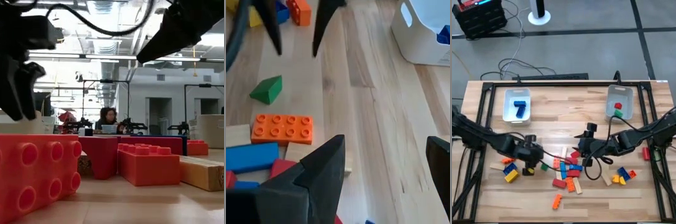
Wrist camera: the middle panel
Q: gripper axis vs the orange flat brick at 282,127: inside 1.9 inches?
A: No
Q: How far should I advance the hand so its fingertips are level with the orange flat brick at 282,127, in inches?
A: Around 4.7 inches forward.
